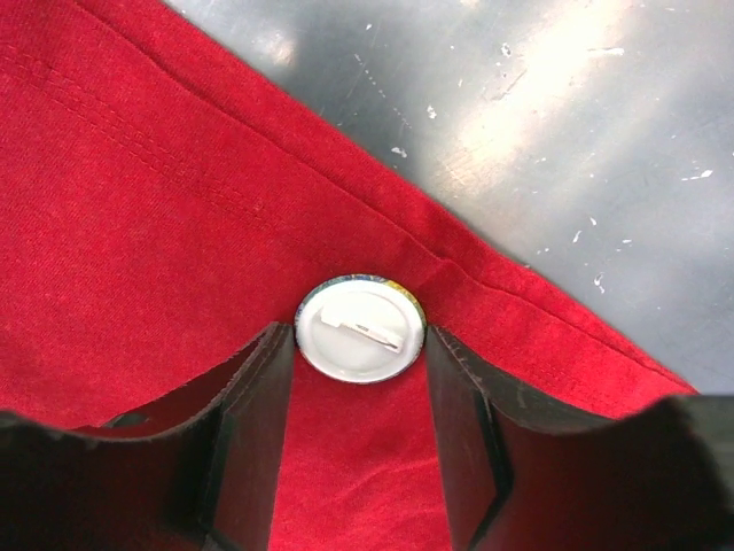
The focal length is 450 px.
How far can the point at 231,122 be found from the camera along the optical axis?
118 mm

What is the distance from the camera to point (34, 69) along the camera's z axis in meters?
0.11

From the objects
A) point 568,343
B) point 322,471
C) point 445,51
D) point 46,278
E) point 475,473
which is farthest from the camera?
point 322,471

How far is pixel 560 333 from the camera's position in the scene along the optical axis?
158 millimetres

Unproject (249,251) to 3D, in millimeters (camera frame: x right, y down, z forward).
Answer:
(-36, -8, 137)

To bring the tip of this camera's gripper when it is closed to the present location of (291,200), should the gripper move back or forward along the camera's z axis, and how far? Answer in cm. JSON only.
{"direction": "back", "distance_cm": 2.0}

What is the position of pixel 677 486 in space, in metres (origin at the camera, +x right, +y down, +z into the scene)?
(0.024, 0.016, 0.035)

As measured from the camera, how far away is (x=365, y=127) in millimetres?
124

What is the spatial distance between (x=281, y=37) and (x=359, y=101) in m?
0.03

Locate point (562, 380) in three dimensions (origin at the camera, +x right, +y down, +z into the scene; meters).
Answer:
(0.073, 0.038, 0.168)

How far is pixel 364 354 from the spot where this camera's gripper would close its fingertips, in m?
0.009

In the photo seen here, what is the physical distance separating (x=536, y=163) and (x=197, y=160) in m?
0.10

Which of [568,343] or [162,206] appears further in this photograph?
[568,343]

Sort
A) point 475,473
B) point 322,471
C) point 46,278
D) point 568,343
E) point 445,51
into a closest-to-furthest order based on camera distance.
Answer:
point 475,473, point 445,51, point 46,278, point 568,343, point 322,471

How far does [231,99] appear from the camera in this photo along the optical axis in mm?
116

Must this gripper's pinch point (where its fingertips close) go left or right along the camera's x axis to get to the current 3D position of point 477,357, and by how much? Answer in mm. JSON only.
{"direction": "right", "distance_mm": 30}

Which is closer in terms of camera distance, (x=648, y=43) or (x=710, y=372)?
(x=648, y=43)

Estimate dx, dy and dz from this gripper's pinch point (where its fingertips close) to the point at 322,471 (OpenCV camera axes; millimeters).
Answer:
(-16, 62, 38)

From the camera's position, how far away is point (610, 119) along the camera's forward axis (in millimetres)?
127

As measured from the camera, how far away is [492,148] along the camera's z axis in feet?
0.42

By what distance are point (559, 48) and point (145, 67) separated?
0.11 metres

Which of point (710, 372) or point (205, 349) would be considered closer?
point (205, 349)

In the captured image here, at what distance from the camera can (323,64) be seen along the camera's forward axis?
0.379 feet

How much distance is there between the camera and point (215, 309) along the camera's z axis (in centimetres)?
14.5

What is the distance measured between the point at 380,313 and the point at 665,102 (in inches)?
4.03

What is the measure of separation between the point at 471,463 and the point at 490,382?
0.055 feet
